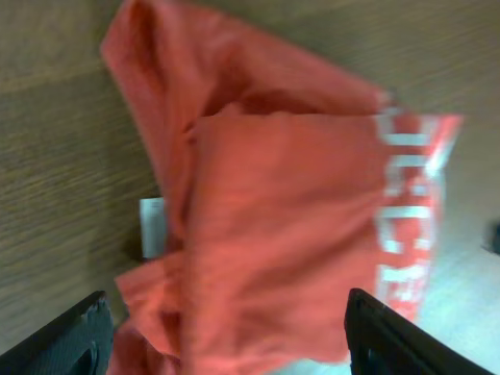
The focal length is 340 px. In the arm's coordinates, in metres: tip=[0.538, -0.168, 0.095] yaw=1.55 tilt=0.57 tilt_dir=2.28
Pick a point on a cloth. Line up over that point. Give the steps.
Cloth: at (298, 165)
Going straight down, the gripper lands at: (150, 233)
Gap right in the picture ~ 0.072 m
Gap up in the picture ~ 0.039 m
Picture right, in the arm's axes = (cos(yaw), sin(yaw)) = (cos(1.55), sin(1.55)) = (0.021, 1.000)
Picture up, in the arm's axes = (-sin(yaw), cos(yaw)) = (-1.000, 0.021)
Move = gap right * picture right + gap up * picture up = 0.072 * (0.021, 1.000) + 0.039 * (-1.000, 0.021) = (-0.037, 0.073) m
Goal = tip + move = (0.538, -0.168) + (-0.037, 0.073) = (0.501, -0.095) m
Distance to move = sqrt((-0.037)**2 + 0.073**2) = 0.082 m
Lined up before the move (within 0.02 m)? 0.082 >= 0.02, so no
